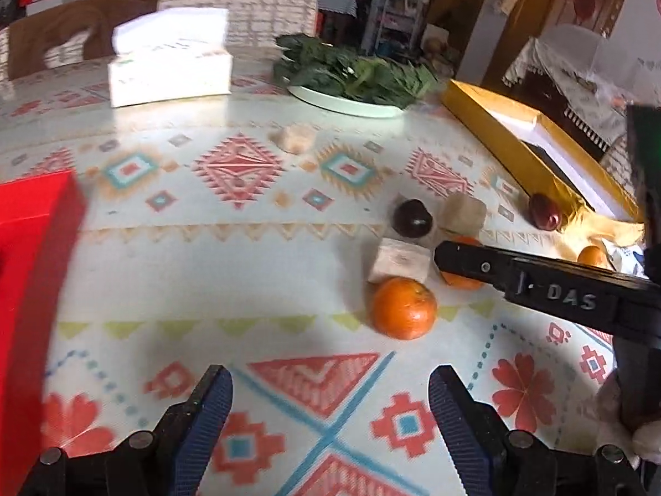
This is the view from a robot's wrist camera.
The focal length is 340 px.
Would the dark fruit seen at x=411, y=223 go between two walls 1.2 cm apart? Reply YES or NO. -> NO
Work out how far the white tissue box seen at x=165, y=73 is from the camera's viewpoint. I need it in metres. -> 0.286
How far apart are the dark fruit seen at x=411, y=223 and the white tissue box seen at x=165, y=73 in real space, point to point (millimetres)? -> 304
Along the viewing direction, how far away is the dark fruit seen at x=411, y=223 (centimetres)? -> 22.2
